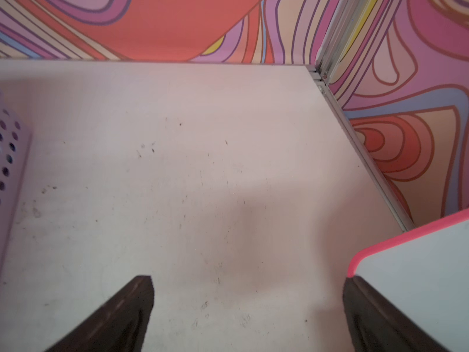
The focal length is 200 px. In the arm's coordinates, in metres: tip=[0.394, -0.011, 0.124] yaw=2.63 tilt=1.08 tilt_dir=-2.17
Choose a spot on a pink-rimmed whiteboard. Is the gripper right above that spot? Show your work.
Pink-rimmed whiteboard: at (452, 274)
Spot straight below the gripper: (233, 304)
Offset right in the picture ~ 0.125 m
Offset up in the picture ~ 0.010 m
Picture right, in the arm's axes = (cos(yaw), sin(yaw)) = (cos(2.63), sin(2.63)) = (-0.872, 0.490)
Picture up, in the arm's axes = (-sin(yaw), cos(yaw)) = (-0.490, -0.872)
Move = offset right * picture right + offset up * picture up = 0.125 * (-0.872, 0.490) + 0.010 * (-0.490, -0.872) = (-0.114, 0.053) m
Goal = tip + move = (0.394, -0.011) + (-0.114, 0.053) = (0.280, 0.042) m
Length of the move = sqrt((-0.114)**2 + 0.053**2) = 0.126 m
Lined up (within 0.02 m)? 0.126 >= 0.02, so no
